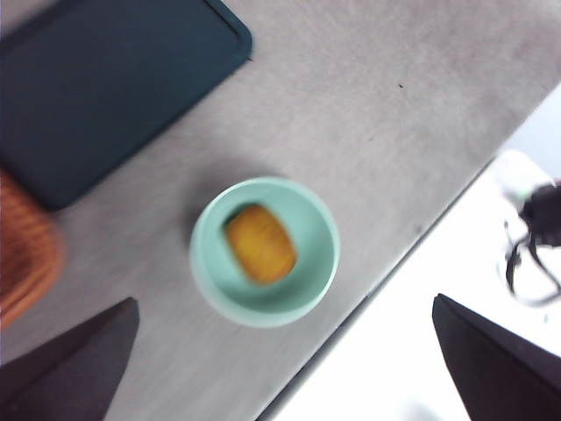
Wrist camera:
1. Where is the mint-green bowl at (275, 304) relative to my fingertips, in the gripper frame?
You'd move 11 mm to the left, 125 mm down and 188 mm forward.
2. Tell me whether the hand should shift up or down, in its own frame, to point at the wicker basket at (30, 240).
For pointing at the wicker basket at (30, 240), the required vertical shift in gripper coordinates is down.
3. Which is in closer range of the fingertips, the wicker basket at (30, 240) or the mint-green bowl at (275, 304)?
Closest is the mint-green bowl.
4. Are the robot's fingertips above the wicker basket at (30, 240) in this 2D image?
No.
